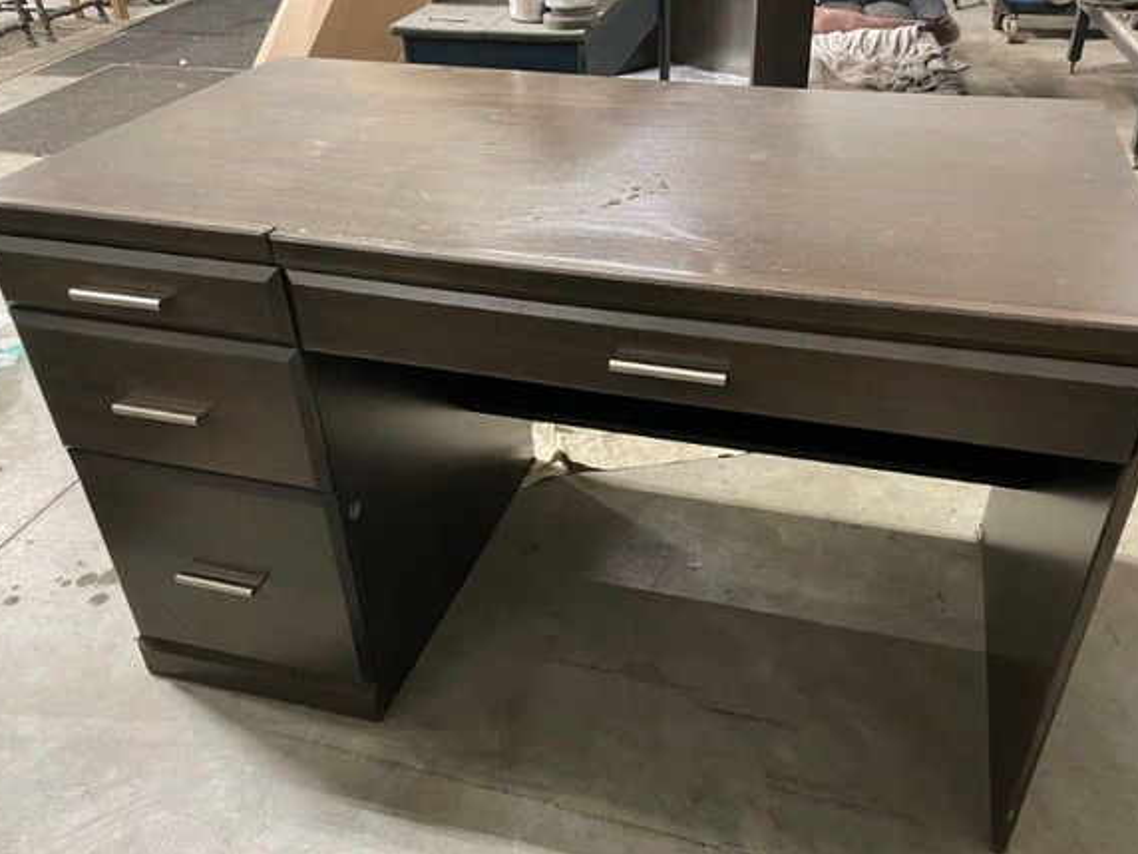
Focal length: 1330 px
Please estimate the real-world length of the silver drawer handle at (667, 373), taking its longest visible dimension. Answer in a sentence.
I make the silver drawer handle at (667, 373) about 0.14 m.
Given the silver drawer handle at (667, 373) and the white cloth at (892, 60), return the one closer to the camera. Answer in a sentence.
That's the silver drawer handle.
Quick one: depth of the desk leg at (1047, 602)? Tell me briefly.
Approximately 1.68 m.
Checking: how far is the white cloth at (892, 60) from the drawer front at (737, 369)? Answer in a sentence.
The distance is about 2.56 m.
